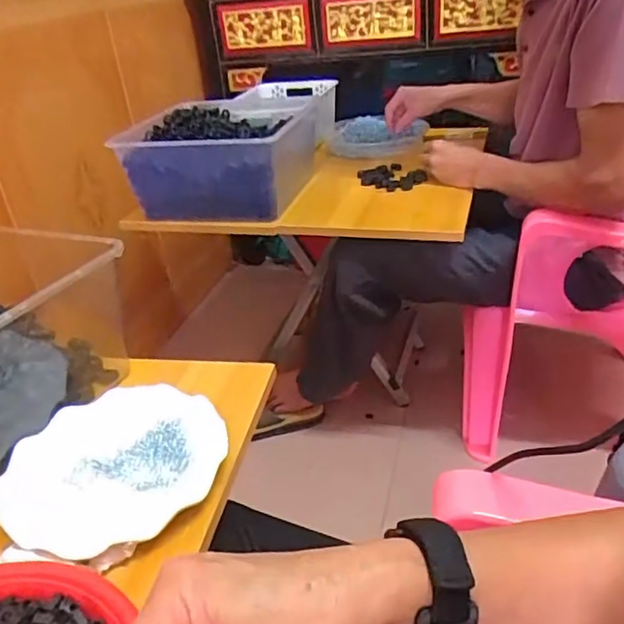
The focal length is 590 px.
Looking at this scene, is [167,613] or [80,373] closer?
[167,613]

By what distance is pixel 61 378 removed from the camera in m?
0.61

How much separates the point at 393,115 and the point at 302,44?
55.1 cm

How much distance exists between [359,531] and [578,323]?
0.56 meters

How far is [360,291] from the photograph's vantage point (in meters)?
1.01

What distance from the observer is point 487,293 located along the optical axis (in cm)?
101.2

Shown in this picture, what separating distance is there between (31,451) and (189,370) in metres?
0.18

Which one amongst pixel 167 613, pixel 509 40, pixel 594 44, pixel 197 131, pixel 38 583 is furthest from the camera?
pixel 509 40

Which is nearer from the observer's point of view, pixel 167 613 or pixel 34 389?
pixel 167 613

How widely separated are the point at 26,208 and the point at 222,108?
1.842ft

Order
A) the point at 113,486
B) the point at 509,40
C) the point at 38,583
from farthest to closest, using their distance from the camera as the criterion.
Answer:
the point at 509,40, the point at 113,486, the point at 38,583

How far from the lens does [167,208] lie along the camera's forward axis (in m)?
1.06

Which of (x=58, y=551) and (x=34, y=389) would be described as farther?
(x=34, y=389)

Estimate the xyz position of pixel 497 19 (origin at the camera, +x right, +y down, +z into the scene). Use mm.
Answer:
(487, -767, 1544)

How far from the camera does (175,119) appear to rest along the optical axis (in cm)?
114.2

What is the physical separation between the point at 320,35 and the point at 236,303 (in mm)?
840

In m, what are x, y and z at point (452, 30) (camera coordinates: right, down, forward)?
(0.375, -0.748, 1.565)

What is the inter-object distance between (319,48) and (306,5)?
0.12m

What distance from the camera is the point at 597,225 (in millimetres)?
883

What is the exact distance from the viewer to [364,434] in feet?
4.17

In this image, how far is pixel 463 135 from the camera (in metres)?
1.36

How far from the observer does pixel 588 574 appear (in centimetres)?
30.5

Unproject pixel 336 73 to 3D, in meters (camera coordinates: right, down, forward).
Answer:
(0.070, -0.673, 1.661)
